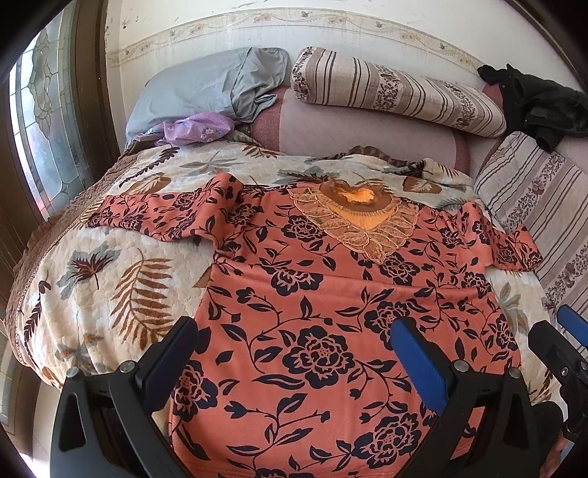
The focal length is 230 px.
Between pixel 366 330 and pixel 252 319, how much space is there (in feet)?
0.438

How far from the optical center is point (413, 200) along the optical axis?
494 millimetres

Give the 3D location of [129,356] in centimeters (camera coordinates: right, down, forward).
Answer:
(-18.8, 11.8, 18.9)

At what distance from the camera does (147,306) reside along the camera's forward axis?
245mm

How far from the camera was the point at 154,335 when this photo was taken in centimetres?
22.0

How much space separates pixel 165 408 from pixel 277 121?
73.3 centimetres

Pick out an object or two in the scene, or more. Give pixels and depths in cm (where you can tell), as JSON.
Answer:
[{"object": "lace neckline", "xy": [367, 236]}, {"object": "leaf-patterned quilted bed", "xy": [103, 279], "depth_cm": 26.4}]

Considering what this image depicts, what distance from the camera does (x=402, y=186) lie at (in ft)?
1.781

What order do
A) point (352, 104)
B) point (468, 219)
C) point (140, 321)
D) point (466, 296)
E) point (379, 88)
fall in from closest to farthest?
1. point (140, 321)
2. point (466, 296)
3. point (468, 219)
4. point (379, 88)
5. point (352, 104)

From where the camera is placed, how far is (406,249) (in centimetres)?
36.3

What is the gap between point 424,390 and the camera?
0.067 m

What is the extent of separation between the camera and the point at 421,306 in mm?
274

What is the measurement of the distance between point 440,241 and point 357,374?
328mm

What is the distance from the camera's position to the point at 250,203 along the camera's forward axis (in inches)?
16.33

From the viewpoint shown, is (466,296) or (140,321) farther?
(466,296)

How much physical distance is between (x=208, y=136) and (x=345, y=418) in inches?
28.43

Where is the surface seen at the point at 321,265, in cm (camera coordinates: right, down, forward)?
(4.2, 1.8, 32.4)

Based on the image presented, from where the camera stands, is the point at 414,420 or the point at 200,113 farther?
the point at 200,113
